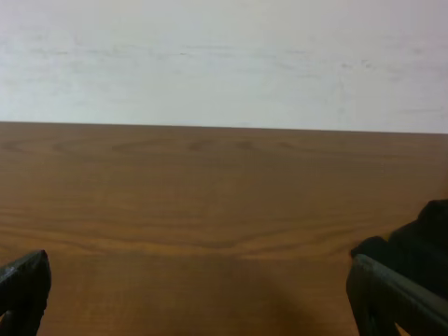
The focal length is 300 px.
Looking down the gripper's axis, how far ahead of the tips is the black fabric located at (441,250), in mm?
~191 millimetres
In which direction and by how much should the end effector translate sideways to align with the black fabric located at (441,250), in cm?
Right: 26.4 centimetres
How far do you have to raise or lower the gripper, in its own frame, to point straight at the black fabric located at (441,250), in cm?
Down: 14.9 centimetres
